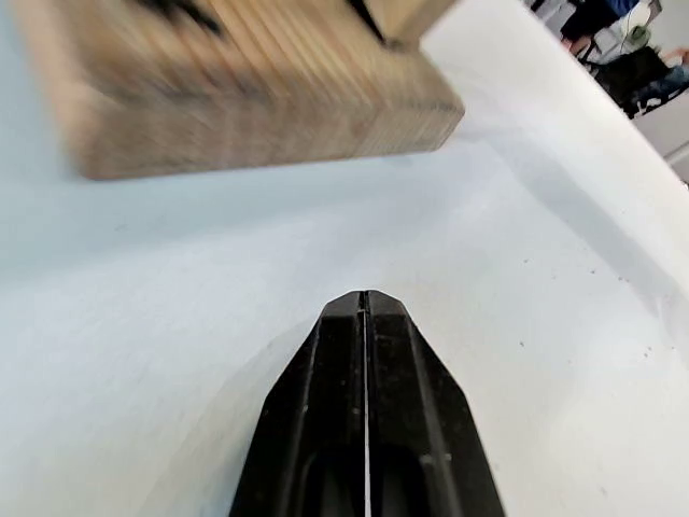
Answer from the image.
[request] Q: distance between point x=341, y=379 and point x=197, y=65 (inches)?
[reply] About 3.4 inches.
[request] Can you estimate how far point x=332, y=109 is from point x=163, y=57 (inches)?
[reply] About 2.0 inches.
[request] How far away from the viewer does point x=362, y=221 sit (inches)?
[reply] About 5.0 inches.
[request] How much extra depth does point x=332, y=109 have over point x=197, y=65 (inches)?
[reply] About 1.1 inches.
[request] How much distance lies between point x=362, y=221 and point x=219, y=345, point to point (inches)?
[reply] About 2.8 inches.
[request] How far away from the viewer does point x=219, y=345 sit (inches)?
[reply] About 3.4 inches.
[request] Tell me if point x=163, y=57 is nearer to the camera than 2 inches. Reply YES or NO.
[reply] NO.
[request] Which lies at a shorter distance from the camera: point x=457, y=122 or point x=341, y=379?
[reply] Point x=341, y=379.
